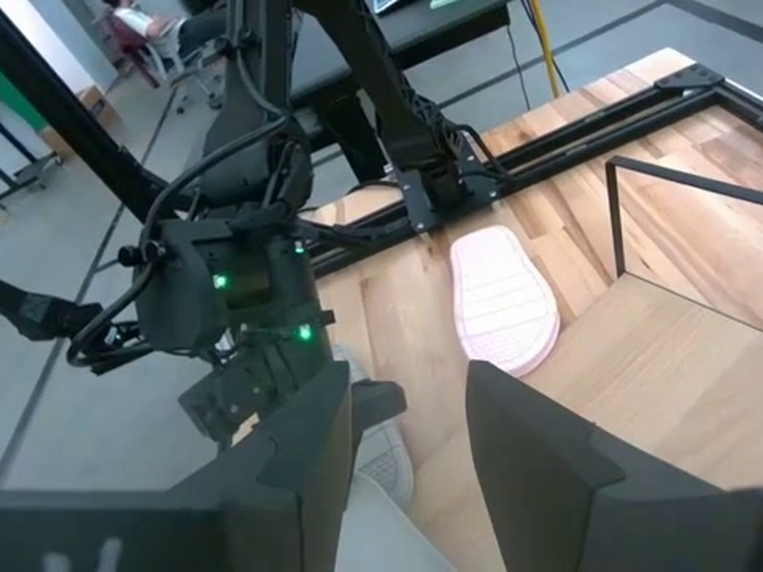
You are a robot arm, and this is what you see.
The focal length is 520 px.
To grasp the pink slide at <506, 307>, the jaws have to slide right.
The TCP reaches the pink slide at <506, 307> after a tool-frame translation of 12.7 cm to the right, 14.0 cm down and 37.9 cm forward.
